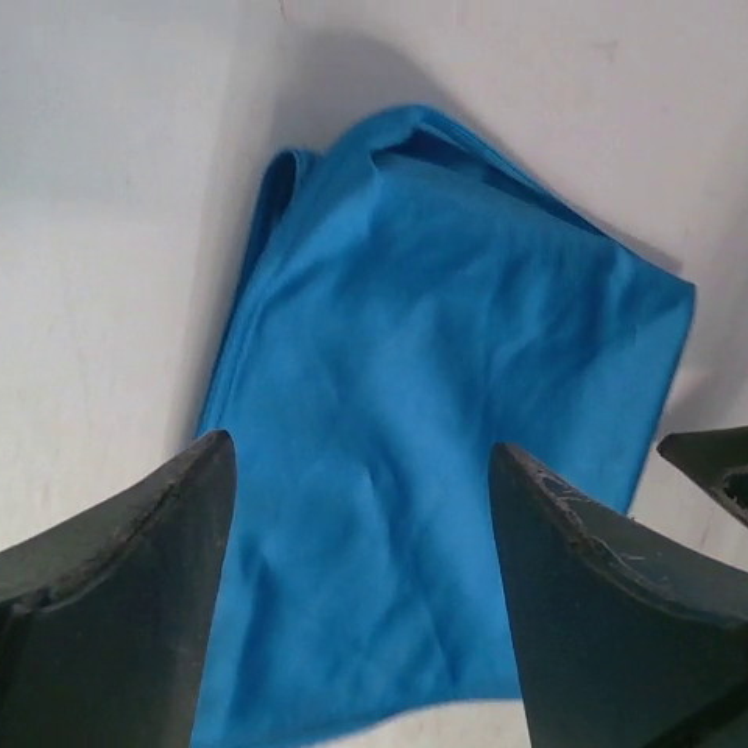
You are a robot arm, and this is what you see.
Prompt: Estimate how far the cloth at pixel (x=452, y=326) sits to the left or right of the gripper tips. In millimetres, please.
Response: Right: 35 mm.

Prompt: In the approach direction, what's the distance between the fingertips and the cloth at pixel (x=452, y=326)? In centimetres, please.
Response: Approx. 9.5 cm.

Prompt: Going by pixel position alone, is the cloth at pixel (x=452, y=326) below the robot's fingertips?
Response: No.

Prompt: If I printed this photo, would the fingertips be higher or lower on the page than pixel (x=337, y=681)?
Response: Higher.

